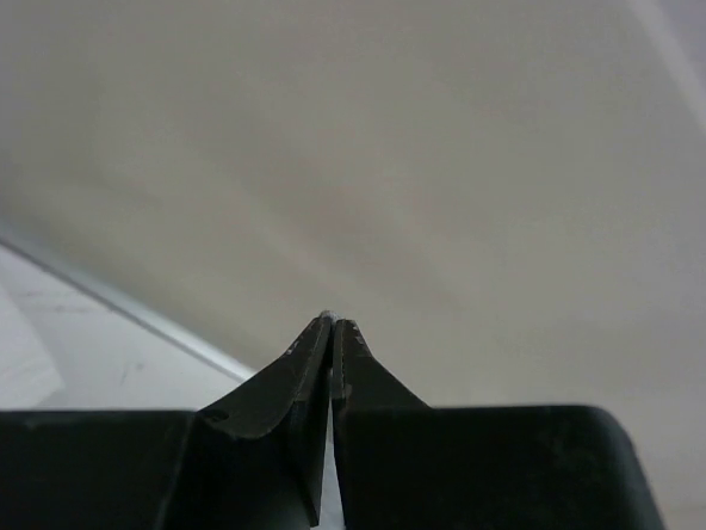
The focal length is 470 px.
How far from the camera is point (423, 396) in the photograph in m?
0.623

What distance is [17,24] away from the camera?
35.7cm

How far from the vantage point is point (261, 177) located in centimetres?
42.0

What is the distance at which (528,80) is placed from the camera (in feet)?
1.094

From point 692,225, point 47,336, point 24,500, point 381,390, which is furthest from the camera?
point 47,336

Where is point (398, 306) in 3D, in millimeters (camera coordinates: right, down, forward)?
(50, 45, 509)

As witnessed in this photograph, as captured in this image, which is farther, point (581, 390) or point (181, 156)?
point (581, 390)

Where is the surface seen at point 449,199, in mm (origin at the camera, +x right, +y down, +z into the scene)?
(84, -57, 409)

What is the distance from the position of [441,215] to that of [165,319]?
35.5 centimetres

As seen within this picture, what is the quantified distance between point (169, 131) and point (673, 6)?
37.8 cm

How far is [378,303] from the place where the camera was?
511 millimetres

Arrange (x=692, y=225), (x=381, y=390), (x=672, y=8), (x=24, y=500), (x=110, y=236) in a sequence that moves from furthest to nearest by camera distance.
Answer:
(x=110, y=236) → (x=692, y=225) → (x=672, y=8) → (x=381, y=390) → (x=24, y=500)

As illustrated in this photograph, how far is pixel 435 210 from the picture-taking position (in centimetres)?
41.8

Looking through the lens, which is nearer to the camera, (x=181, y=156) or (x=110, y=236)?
(x=181, y=156)

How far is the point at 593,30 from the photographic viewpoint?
30.8 centimetres

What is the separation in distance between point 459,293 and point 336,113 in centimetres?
22.4

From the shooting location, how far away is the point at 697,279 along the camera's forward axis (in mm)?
426

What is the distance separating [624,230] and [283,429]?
420mm

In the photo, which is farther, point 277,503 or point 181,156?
point 181,156

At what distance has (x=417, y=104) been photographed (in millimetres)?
355

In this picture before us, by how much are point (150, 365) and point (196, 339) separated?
0.071 m

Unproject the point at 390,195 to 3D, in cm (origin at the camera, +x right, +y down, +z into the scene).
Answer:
(3.3, -6.1, 41.3)

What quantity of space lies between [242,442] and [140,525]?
0.014 m
